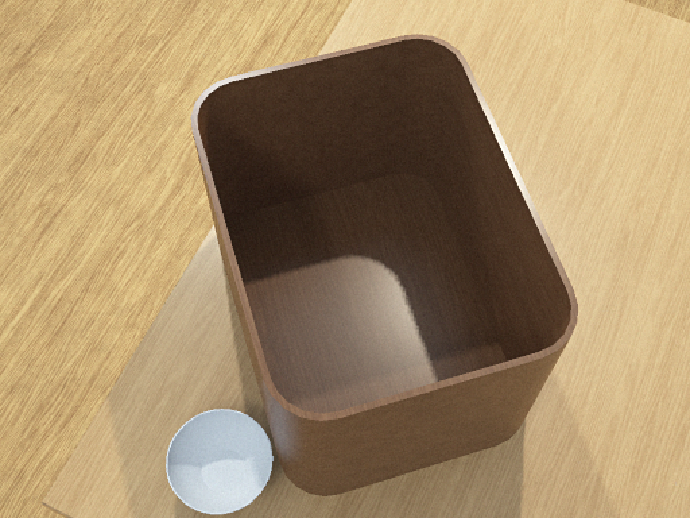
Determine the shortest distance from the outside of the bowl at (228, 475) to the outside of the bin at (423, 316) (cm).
roughly 0.5 centimetres
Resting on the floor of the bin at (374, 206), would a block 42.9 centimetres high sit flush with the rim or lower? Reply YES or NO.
NO
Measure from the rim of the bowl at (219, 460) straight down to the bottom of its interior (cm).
roughly 4.6 centimetres
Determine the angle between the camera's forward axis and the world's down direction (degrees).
roughly 28°
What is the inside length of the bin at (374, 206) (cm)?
roughly 39.7 centimetres
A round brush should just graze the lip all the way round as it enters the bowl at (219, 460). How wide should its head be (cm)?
roughly 12.0 centimetres
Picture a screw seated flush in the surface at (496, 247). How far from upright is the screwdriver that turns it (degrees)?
roughly 90°
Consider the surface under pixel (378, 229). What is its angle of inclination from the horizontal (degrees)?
roughly 0°
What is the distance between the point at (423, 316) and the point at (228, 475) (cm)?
roughly 31.8 centimetres
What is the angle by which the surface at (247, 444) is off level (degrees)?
roughly 42°
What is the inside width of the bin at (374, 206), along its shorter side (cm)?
roughly 30.2 centimetres
